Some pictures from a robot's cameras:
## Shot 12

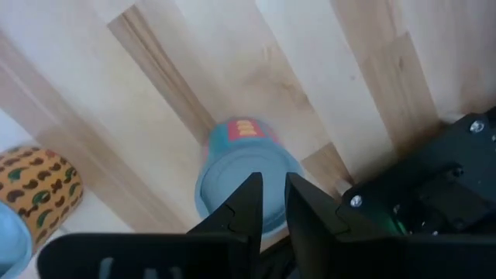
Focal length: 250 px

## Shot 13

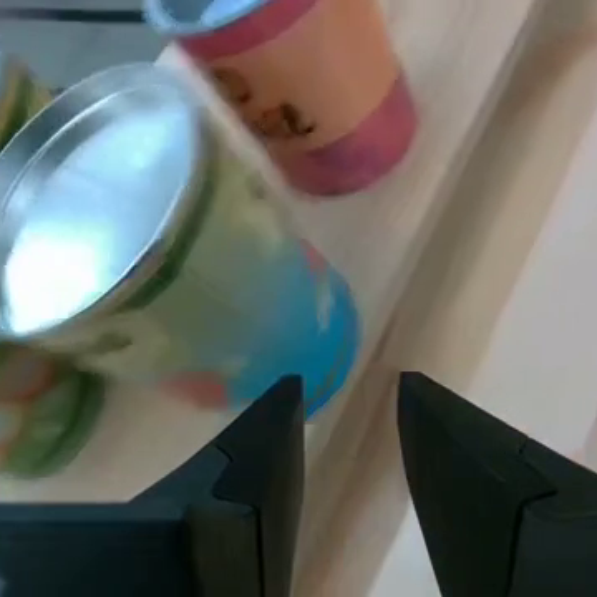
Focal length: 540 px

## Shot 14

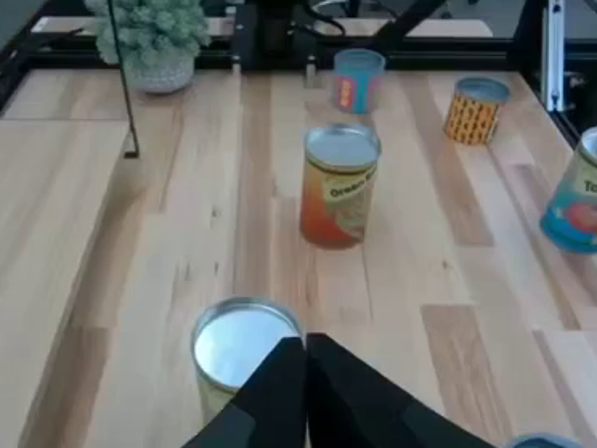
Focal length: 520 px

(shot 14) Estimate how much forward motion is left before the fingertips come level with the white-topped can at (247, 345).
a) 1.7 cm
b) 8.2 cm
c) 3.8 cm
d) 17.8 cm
d
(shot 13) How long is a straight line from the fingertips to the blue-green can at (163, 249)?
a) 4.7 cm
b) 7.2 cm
a
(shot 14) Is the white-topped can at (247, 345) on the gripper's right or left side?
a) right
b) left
b
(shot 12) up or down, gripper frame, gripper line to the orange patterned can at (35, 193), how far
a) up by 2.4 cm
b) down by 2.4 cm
b
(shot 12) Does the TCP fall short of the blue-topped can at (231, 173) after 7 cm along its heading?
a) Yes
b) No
b
